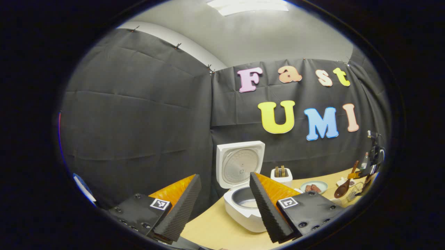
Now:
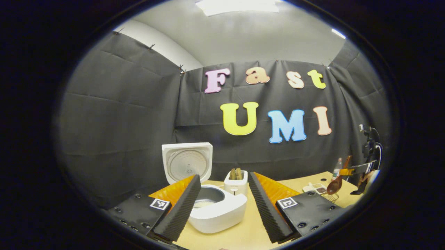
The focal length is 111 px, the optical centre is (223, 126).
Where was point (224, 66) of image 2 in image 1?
[255, 65]
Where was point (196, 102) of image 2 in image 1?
[231, 101]
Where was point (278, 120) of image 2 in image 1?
[313, 117]
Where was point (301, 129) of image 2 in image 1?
[334, 126]
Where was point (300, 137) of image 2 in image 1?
[333, 134]
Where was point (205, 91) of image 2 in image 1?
[240, 90]
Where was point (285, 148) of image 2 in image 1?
[321, 145]
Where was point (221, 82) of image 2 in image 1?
[255, 81]
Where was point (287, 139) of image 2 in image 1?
[322, 136]
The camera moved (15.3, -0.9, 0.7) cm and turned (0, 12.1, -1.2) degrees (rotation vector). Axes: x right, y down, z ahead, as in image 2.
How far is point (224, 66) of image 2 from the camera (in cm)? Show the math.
Match in image 1: (255, 65)
Lens distortion: too large to triangulate
Depth ≈ 120.5 cm
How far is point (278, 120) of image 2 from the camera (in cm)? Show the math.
Match in image 1: (313, 117)
Lens distortion: too large to triangulate
Depth ≈ 90.6 cm
